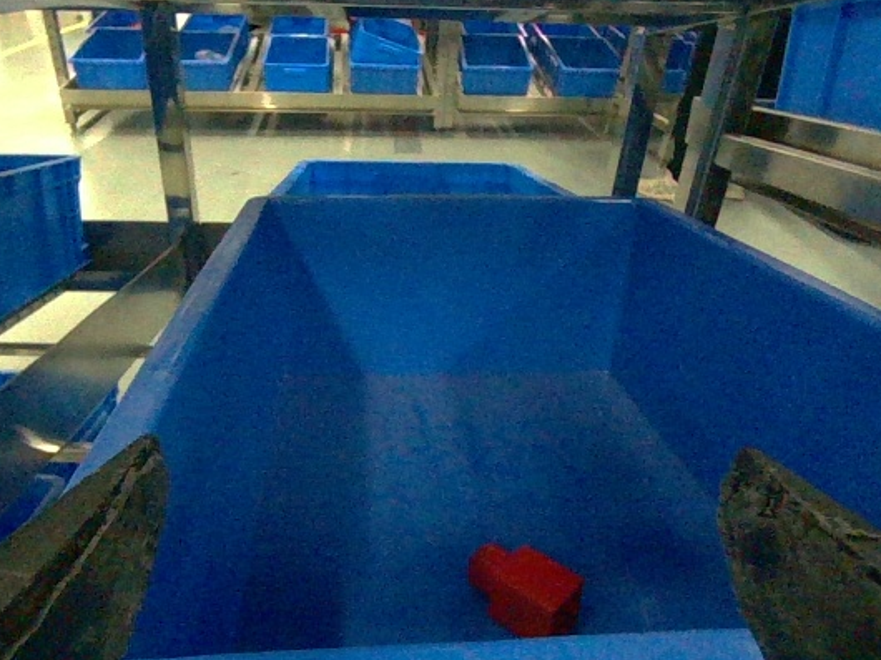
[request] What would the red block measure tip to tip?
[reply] That's around 63 millimeters.
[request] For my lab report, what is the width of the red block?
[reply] About 44 millimeters, judging by the image.
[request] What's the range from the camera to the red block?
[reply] About 342 millimeters from the camera.
